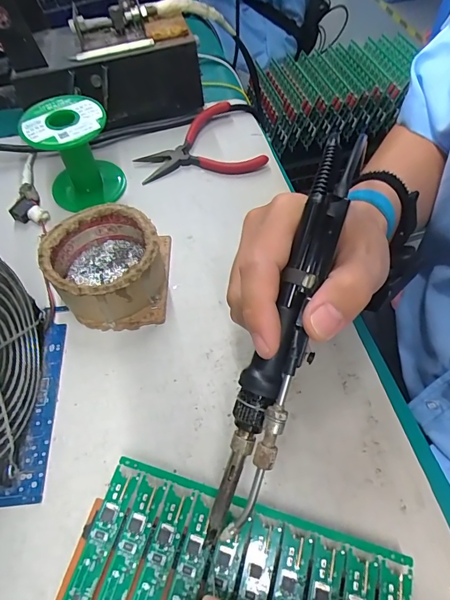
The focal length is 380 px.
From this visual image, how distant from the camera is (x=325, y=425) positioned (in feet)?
0.800

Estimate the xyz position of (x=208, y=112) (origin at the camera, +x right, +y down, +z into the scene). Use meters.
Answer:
(-0.018, -0.201, 0.404)

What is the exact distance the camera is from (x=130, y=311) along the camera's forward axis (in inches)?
11.19

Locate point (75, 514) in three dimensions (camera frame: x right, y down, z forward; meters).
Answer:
(-0.089, 0.127, 0.223)

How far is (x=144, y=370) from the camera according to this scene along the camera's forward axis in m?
0.269

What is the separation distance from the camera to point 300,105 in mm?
708

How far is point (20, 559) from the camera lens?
21.1cm

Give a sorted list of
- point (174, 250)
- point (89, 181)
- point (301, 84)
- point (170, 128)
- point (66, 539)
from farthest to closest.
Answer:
point (301, 84) → point (170, 128) → point (89, 181) → point (174, 250) → point (66, 539)

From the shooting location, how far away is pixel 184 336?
0.281 m

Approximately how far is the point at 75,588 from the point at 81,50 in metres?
0.428

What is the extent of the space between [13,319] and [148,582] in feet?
0.550

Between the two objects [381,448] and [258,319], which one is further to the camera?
[381,448]

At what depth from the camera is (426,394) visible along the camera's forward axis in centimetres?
38.1

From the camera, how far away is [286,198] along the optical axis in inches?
7.90

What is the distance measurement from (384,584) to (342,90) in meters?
0.772

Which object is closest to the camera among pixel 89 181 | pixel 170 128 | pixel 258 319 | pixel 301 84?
pixel 258 319

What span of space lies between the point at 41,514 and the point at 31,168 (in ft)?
1.006

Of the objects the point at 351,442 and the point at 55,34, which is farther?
the point at 55,34

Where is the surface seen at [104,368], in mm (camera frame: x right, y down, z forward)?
(-87, 49, 270)

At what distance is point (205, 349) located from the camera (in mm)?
276

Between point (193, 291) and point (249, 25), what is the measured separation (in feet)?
2.761

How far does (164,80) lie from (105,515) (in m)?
0.383

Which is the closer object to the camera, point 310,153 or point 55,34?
point 55,34
